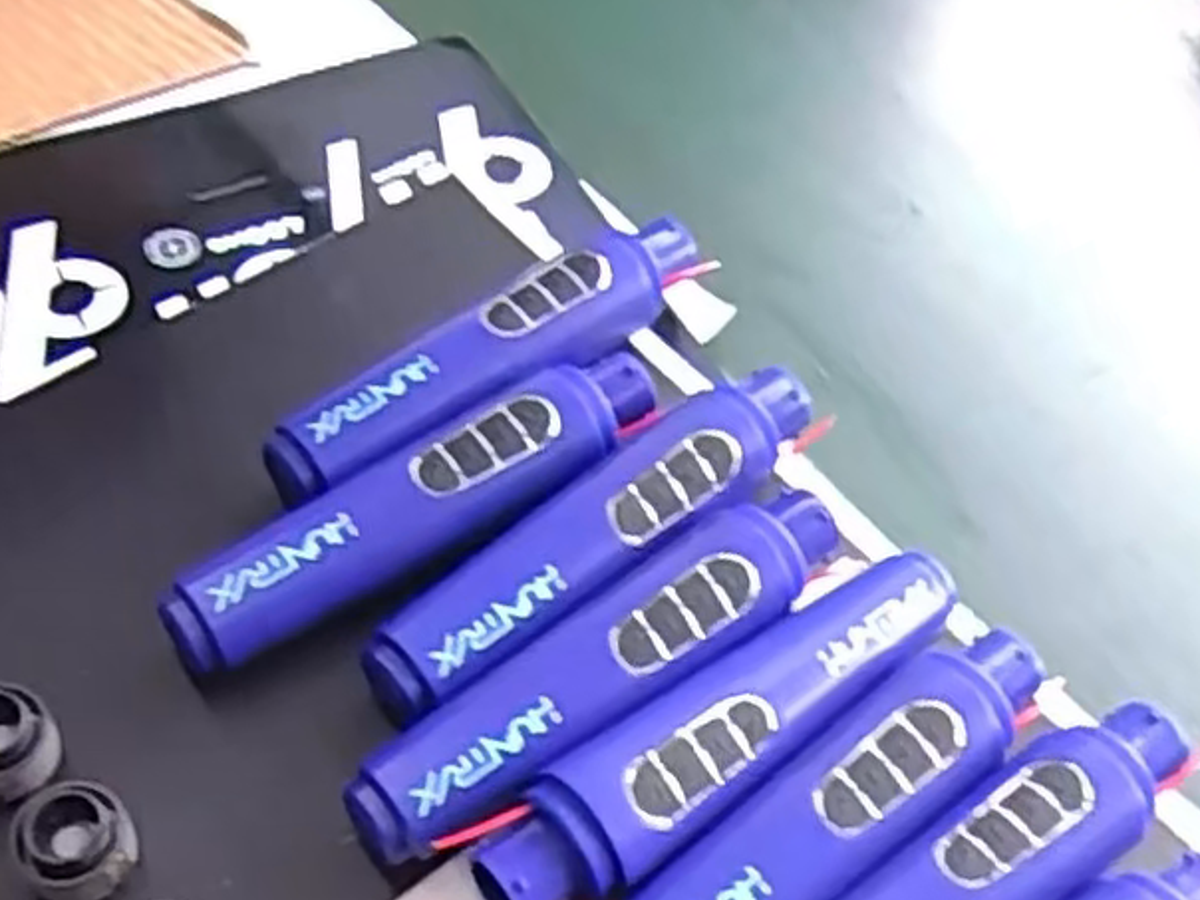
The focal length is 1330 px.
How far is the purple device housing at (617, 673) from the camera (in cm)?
40.0
